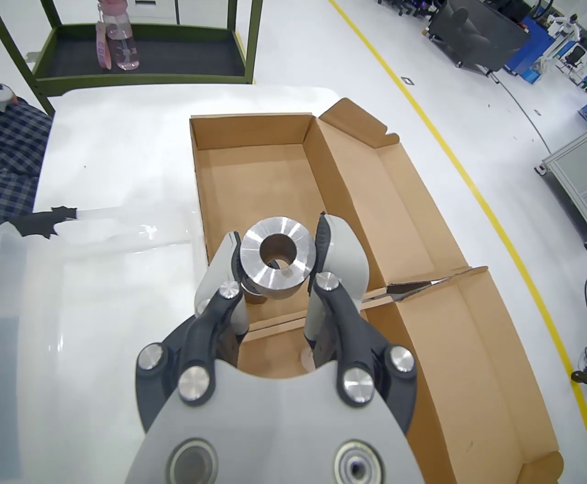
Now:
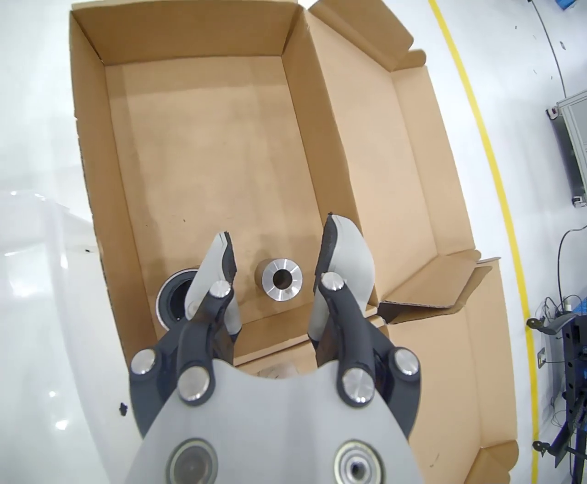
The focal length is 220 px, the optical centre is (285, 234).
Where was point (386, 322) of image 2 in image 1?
[394, 300]
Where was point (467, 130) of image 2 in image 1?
[460, 192]
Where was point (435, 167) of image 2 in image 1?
[420, 206]
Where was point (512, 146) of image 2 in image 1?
[508, 202]
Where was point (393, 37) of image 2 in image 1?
[373, 128]
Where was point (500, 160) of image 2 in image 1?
[499, 215]
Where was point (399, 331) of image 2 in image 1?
[408, 310]
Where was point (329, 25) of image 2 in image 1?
[331, 124]
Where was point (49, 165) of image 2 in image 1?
[159, 204]
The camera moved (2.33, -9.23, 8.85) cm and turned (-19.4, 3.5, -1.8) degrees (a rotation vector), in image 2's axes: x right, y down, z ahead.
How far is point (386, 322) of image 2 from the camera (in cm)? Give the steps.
Match in image 1: (394, 300)
Lens distortion: small
With the camera's turn undone = (394, 300) rotated by (19.4, -3.5, 1.8) degrees = (373, 226)
Disparity in y = 226 - 322 = -96 px
Pixels from centre = 226 - 234 = -8 px
Depth = (focal length * move down - pixels from centre * move ahead) / disparity = (220 * (-9.23) - (-8) * 8.85) / (-96) = (-2030.6 - (-70.8)) / (-96) = -1959.8 / (-96) = 20.4 cm
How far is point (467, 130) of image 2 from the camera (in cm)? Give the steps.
Match in image 1: (460, 192)
Lens distortion: too large to triangulate
Depth by eye ≈ 130.5 cm
